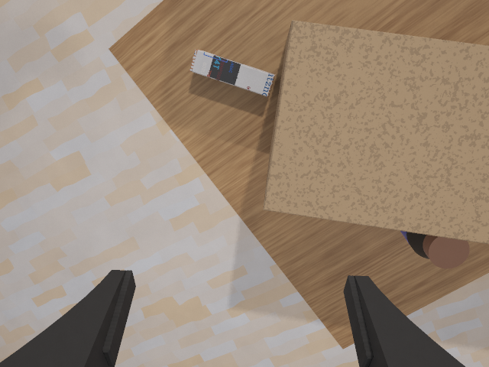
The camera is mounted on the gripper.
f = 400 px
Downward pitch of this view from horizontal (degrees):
72
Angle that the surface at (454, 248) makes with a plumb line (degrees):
90
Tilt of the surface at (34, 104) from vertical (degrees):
90
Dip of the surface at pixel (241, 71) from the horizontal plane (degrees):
0
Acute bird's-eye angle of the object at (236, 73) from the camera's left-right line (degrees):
18
